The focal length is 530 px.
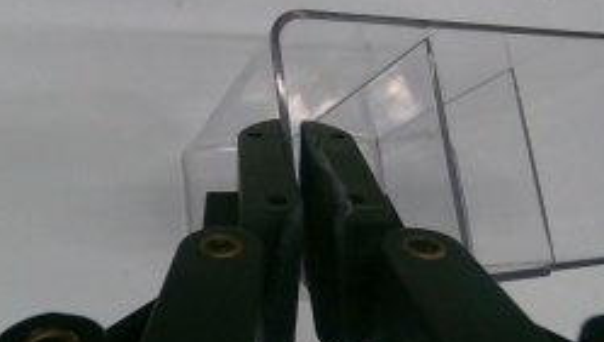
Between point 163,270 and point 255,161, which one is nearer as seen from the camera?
point 255,161

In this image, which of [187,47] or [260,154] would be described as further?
[187,47]

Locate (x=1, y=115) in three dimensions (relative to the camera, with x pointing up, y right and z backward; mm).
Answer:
(20, -108, -179)

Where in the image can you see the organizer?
[466,137]

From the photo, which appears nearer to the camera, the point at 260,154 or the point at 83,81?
the point at 260,154

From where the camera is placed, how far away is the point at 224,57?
0.22 metres

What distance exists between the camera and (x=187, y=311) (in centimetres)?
6.2

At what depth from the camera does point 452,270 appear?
2.86 inches

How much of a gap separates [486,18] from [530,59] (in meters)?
0.14

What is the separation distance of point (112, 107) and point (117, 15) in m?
0.04

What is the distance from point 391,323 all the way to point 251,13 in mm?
180

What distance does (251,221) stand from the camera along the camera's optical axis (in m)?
0.08

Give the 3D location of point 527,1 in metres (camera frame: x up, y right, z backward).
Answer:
(0.092, 0.121, -0.294)

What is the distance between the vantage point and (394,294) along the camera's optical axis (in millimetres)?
73

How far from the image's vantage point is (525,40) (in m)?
0.14

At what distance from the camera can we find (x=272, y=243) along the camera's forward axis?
0.08 metres

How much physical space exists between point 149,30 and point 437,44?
12.1 centimetres

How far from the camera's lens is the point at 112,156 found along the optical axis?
0.19 meters
